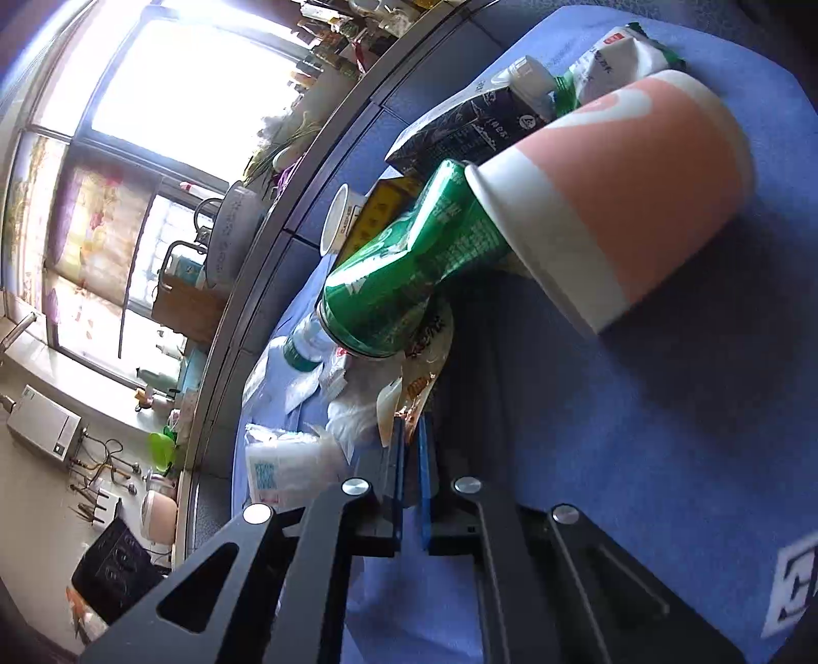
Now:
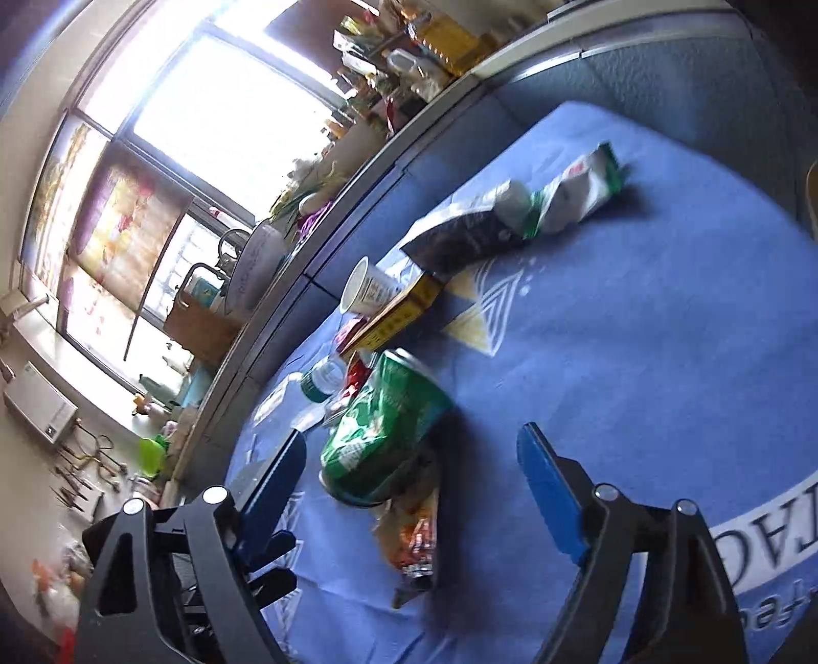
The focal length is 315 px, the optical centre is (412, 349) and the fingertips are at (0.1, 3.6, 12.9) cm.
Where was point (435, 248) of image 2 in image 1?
[434, 150]
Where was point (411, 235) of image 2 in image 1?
[399, 143]
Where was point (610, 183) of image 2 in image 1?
[663, 52]
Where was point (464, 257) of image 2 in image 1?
[475, 158]
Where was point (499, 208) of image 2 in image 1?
[517, 85]
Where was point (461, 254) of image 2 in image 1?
[470, 155]
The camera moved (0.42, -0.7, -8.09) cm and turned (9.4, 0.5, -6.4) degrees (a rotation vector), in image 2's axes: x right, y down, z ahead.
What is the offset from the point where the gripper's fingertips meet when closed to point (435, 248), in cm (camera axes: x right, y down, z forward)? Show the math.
In image 1: (434, 150)
Lens distortion: too large to triangulate
Depth by eye ≈ 29.8 cm
Right of the camera ≈ 2.3 cm
Down from the camera ≈ -10.0 cm
Offset = (right, down, depth) − fingertips = (2.3, -10.0, 29.8) − (0.1, 3.6, 12.9) = (2.2, -13.6, 16.9) cm
Would closing now pinch that exact spot? no
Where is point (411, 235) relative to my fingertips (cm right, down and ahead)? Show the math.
In image 1: (399, 143)
Lens distortion: too large to triangulate
Depth by eye ≈ 30.8 cm
Right of the camera ≈ -0.2 cm
Down from the camera ≈ -11.7 cm
Offset = (right, down, depth) − fingertips = (-0.2, -11.7, 30.8) − (0.1, 3.6, 12.9) = (-0.3, -15.3, 17.9) cm
Would closing now pinch that exact spot? no
